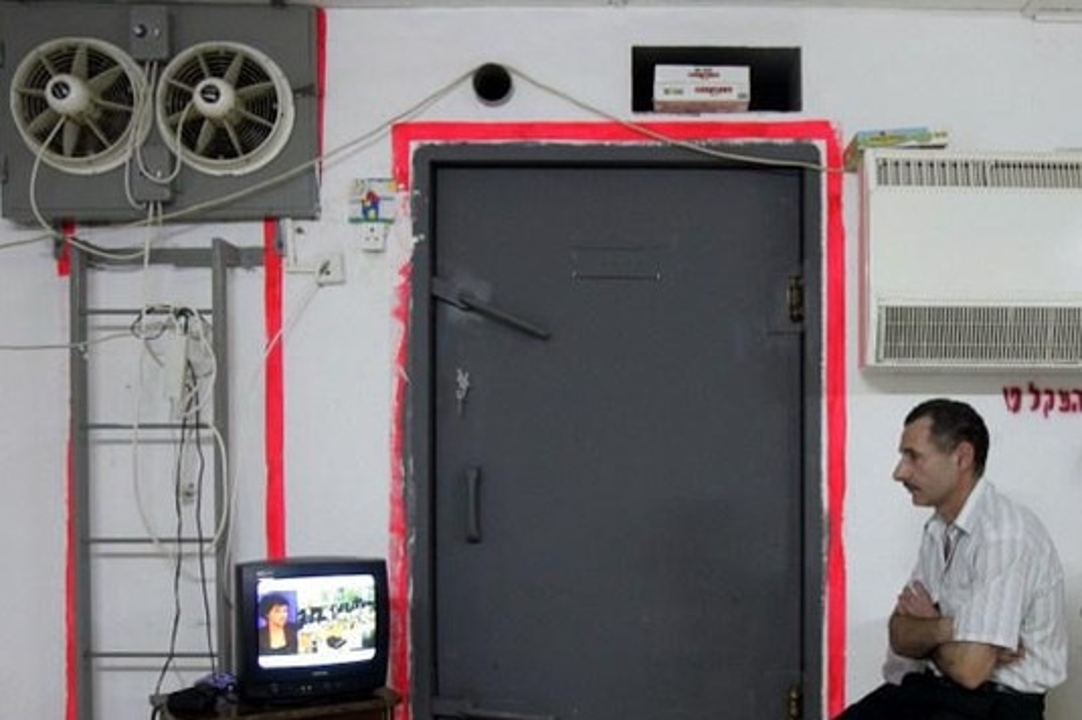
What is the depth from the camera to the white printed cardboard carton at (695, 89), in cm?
295.7
